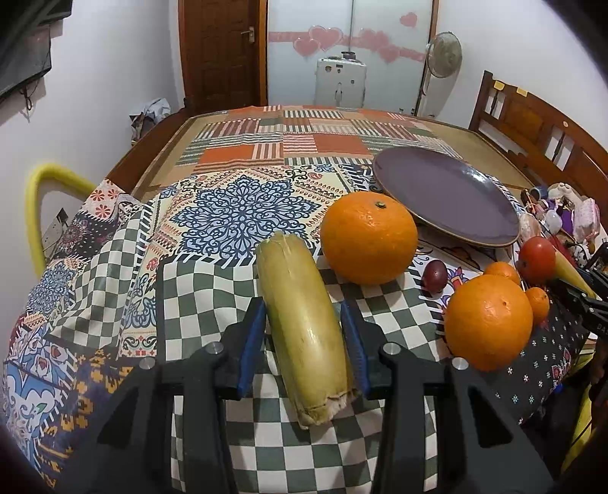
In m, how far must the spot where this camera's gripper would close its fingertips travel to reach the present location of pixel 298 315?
0.022

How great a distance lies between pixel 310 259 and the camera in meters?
0.140

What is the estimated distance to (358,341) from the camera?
0.271ft

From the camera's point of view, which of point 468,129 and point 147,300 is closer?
point 147,300

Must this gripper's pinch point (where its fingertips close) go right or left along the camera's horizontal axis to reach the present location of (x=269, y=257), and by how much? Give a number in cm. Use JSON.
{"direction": "left", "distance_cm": 2.0}

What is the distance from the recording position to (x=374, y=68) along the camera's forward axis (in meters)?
1.564

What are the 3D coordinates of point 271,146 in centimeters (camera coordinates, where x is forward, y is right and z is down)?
(73.1, -11.1, -33.2)

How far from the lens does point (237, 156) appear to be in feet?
2.235

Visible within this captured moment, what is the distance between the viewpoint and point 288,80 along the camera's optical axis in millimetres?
1637

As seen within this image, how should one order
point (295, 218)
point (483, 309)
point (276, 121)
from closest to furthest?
point (483, 309)
point (295, 218)
point (276, 121)

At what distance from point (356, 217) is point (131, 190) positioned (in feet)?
2.296

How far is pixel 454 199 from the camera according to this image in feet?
0.759

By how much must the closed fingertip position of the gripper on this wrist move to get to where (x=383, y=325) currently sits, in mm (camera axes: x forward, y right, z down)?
(8, 51, 17)

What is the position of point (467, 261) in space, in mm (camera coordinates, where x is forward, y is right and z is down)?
(177, 150, 15)

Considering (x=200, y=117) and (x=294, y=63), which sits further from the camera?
(x=294, y=63)

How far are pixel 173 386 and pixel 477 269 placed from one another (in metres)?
0.233

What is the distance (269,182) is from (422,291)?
0.193 meters

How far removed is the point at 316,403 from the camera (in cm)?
8.1

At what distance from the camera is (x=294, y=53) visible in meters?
1.457

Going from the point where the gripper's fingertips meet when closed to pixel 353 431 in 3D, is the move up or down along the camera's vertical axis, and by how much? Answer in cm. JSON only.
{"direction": "down", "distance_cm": 6.4}

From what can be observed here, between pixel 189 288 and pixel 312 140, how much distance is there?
0.751 m

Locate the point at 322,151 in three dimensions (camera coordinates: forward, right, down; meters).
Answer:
(0.712, 0.058, -0.302)

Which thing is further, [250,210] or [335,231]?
[250,210]

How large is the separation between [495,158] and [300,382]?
1495 mm

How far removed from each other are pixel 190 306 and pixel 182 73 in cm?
284.6

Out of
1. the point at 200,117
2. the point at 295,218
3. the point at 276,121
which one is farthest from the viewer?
the point at 200,117

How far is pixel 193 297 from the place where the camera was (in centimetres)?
14.0
